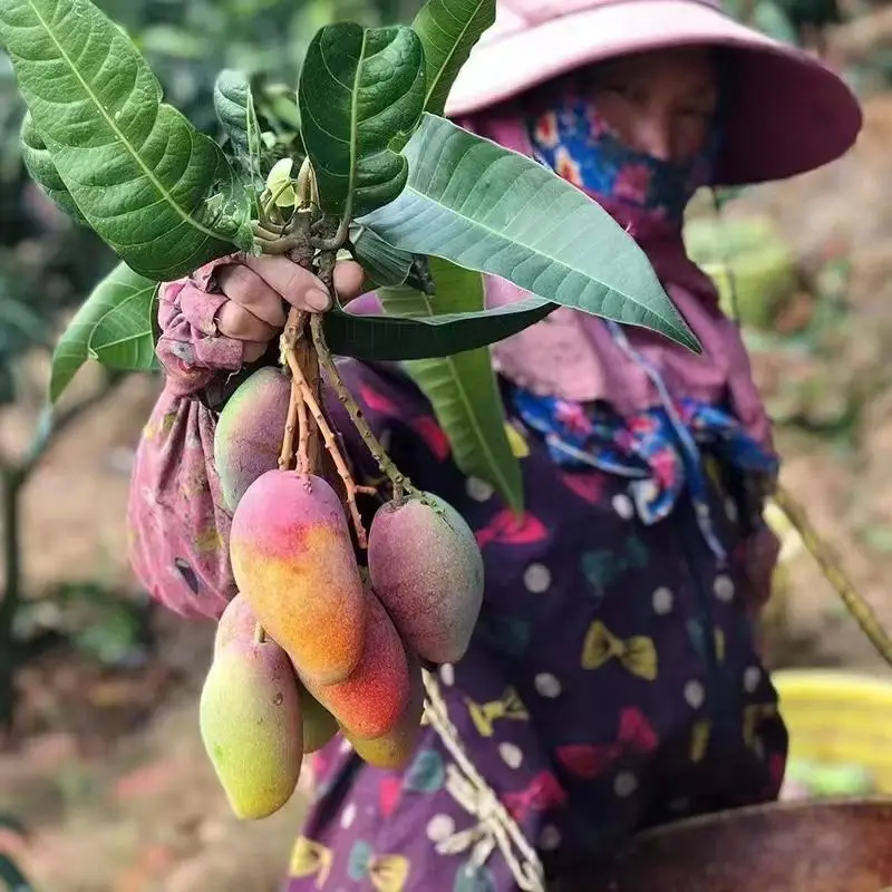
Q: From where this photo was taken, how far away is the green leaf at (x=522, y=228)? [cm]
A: Approximately 93.4 cm.
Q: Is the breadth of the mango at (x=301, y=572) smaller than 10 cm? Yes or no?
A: Yes
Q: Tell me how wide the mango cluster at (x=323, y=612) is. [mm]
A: roughly 132 mm
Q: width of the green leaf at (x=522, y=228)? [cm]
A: Around 6.1 cm across.
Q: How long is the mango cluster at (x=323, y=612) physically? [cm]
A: Estimated 22.5 cm.
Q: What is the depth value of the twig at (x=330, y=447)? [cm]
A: About 90.8 cm from the camera.
